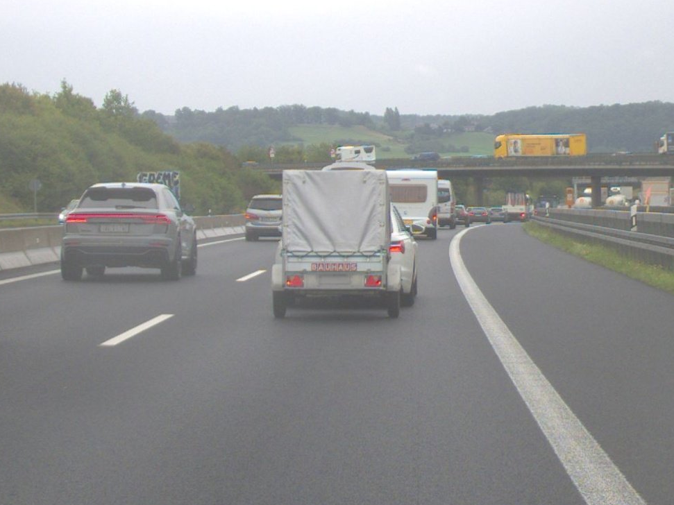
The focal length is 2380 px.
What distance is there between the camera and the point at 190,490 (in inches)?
478

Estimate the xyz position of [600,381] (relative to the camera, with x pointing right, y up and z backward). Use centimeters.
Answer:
(213, -104, -1926)

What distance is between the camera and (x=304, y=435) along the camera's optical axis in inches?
583

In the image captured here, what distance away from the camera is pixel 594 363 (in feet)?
68.9

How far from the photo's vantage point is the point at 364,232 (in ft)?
91.2

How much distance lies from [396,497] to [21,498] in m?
1.89

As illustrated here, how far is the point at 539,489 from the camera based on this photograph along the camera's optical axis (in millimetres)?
12368

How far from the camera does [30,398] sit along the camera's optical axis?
693 inches

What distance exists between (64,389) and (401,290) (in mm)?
9830

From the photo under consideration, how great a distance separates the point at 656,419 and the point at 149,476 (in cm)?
444

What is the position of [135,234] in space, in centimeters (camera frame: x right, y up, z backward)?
(-339, 31, -4013)

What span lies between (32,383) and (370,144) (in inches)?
384

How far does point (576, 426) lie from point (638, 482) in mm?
2990

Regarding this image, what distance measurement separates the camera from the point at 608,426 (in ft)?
50.9

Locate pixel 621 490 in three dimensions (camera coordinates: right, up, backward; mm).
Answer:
(1464, -1214, -12213)

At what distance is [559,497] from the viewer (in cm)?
1181

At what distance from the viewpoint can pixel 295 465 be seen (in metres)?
13.2
